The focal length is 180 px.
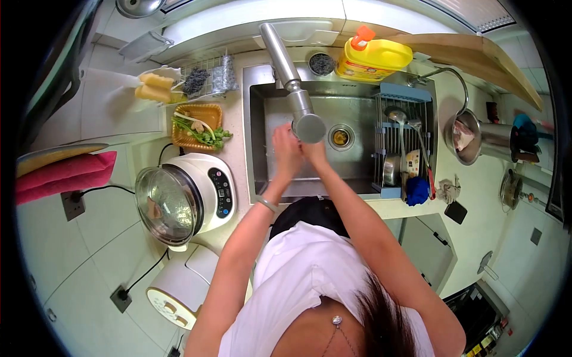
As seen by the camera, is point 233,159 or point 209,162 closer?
point 209,162

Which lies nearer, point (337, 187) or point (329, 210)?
point (337, 187)

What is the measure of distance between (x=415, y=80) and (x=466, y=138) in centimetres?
29.9

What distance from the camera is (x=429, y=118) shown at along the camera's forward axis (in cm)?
50.7

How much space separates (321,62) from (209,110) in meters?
0.36

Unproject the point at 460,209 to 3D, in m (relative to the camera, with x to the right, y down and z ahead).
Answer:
(0.734, 0.097, 0.567)

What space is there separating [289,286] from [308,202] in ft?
0.81

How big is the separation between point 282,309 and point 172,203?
46.1cm

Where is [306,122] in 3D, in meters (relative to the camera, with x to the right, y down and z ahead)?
(0.009, -0.058, 0.156)

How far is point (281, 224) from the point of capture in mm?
470

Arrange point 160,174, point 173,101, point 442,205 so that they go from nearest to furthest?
point 173,101 < point 160,174 < point 442,205

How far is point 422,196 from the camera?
493 mm

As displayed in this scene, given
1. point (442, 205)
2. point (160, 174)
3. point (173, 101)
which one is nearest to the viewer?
point (173, 101)

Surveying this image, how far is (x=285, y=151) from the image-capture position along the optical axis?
432 millimetres

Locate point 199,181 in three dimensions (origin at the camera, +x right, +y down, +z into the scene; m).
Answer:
(-0.284, -0.021, 0.488)

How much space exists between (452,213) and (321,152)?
2.180 ft

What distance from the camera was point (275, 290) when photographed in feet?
0.83

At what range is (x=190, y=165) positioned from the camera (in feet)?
1.57

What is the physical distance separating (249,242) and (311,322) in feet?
0.68

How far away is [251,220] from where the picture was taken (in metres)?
0.38

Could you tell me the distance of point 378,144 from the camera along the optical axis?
57.0 cm

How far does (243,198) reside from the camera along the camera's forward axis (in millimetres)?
576

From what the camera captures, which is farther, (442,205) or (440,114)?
(442,205)
